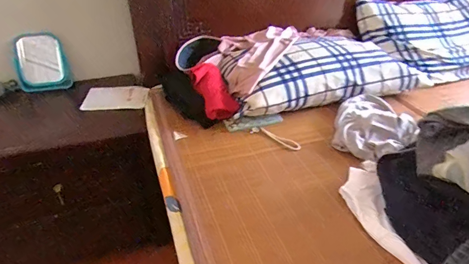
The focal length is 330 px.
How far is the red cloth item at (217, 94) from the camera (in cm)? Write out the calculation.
Opposite edges: (199, 63), (227, 118)
Physical span ~ 17.6 cm
Span in the image = sqrt((227 - 199)**2 + (118 - 63)**2) = 62 px
Depth = focal length * physical span / span in the image = 330 * 17.6 / 62 = 93.7 cm
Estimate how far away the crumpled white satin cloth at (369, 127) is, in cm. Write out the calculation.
Opposite edges: (334, 127), (418, 127)
Physical span ~ 22.1 cm
Span in the image = 418 - 334 = 84 px
Depth = focal length * physical span / span in the image = 330 * 22.1 / 84 = 86.8 cm
